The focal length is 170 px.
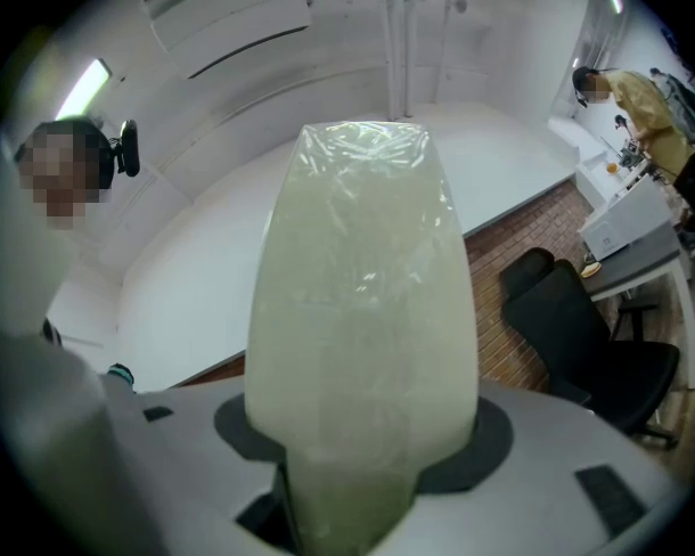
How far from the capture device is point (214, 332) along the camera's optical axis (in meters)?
0.814

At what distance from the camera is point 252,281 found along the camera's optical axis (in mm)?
877

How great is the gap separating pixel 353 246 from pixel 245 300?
0.958m

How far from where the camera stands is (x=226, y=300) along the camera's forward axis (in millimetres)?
868

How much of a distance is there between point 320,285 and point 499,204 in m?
1.284

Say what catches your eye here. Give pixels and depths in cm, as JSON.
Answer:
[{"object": "folder", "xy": [360, 311], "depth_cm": 6.2}]

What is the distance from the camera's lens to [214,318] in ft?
2.762

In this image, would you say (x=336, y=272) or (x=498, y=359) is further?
(x=498, y=359)

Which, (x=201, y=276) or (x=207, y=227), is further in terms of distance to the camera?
(x=207, y=227)

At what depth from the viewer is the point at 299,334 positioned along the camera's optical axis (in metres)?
0.061

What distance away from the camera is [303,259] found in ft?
0.227

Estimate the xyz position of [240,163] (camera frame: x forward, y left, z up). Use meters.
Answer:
(1.339, 1.023, 1.088)

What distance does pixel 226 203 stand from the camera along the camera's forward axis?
1188 mm

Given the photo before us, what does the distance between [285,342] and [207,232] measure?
1.519 m

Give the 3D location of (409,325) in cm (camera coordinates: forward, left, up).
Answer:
(5.9, -2.3, -1.7)

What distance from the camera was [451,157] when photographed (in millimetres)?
997

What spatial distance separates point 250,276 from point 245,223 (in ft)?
1.348

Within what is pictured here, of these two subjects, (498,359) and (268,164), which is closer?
(498,359)
